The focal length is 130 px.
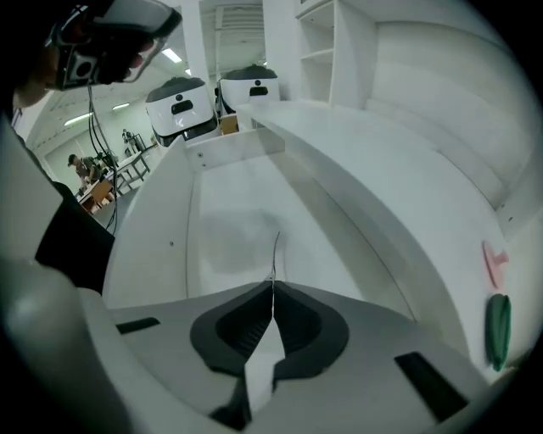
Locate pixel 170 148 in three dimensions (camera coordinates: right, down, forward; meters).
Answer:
(-0.208, -0.139, 0.197)

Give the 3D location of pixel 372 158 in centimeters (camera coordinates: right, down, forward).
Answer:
(9.6, -5.8, 9.9)

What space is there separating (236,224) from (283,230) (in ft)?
0.270

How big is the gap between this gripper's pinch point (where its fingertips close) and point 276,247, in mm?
82

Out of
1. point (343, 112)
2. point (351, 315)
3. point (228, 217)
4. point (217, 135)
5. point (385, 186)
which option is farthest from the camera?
point (217, 135)

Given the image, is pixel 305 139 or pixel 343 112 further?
pixel 343 112

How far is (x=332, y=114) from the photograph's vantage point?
0.251m

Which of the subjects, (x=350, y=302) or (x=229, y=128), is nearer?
(x=350, y=302)

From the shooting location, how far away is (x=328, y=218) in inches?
8.56

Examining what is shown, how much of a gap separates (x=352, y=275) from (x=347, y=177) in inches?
5.67

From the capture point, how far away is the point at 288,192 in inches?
10.25

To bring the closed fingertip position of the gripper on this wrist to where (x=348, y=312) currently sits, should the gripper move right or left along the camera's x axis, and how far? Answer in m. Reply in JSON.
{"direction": "right", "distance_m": 0.045}

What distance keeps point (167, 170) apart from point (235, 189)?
0.140 metres

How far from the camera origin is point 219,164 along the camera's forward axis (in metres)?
0.339

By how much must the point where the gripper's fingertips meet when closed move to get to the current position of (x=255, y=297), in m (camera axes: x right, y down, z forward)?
(-0.005, -0.001, -0.032)

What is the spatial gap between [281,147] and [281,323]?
1.362 ft

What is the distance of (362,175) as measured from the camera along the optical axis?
78 millimetres

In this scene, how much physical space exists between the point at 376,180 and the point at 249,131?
1.122 feet

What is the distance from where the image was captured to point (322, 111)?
28.5 centimetres

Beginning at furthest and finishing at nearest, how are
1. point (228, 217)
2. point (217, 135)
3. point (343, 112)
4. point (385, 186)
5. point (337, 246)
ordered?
1. point (217, 135)
2. point (343, 112)
3. point (228, 217)
4. point (337, 246)
5. point (385, 186)

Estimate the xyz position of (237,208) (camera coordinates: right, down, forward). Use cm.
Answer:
(-6.9, -1.7, 23.7)

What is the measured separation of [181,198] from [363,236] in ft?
1.115

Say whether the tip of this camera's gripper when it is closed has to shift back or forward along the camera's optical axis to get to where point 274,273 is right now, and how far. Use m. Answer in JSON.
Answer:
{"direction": "forward", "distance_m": 0.055}

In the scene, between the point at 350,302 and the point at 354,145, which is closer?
the point at 350,302

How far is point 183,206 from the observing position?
0.721 feet

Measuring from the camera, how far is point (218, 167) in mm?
340

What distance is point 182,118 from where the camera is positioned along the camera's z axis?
706 millimetres
